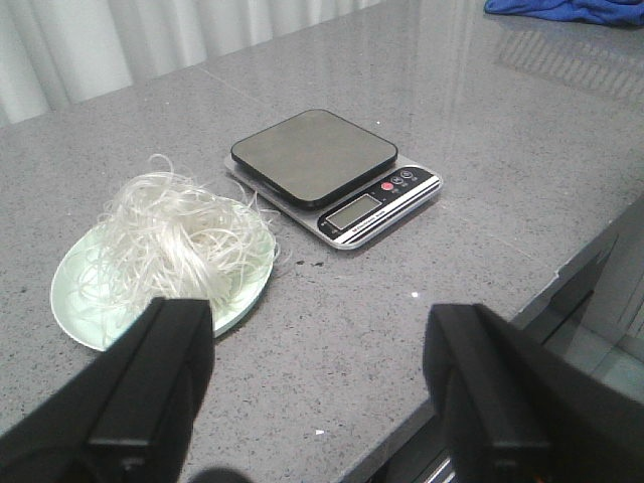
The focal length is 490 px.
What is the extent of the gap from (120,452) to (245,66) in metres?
0.789

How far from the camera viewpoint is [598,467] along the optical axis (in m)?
0.066

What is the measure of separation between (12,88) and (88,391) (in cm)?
73.3

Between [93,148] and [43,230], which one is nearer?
[43,230]

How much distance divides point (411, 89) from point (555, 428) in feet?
2.209

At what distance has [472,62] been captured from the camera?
2.513 feet

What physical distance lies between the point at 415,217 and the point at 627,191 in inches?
8.48

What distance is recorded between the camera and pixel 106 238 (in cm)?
40.9

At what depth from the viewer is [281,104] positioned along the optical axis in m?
0.692

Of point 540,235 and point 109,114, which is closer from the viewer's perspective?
point 540,235

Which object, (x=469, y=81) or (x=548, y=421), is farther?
(x=469, y=81)

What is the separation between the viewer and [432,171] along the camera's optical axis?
19.88 inches

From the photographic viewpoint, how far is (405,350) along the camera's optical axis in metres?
0.365

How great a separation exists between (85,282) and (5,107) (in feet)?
1.304

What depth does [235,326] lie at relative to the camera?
392 mm

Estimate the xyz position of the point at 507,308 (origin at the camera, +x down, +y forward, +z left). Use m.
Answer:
(0.070, 0.391, -0.146)

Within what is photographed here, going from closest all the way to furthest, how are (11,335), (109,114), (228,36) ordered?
(11,335) → (109,114) → (228,36)

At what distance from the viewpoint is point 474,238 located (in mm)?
455

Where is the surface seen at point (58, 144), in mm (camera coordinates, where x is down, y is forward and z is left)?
(-95, 635, 337)

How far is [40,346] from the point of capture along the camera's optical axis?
38.7cm

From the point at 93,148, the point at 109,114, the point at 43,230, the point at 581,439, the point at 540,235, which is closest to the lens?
the point at 581,439

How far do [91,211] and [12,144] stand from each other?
0.218m

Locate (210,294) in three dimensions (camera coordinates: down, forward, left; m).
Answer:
(0.057, 0.373, 0.085)
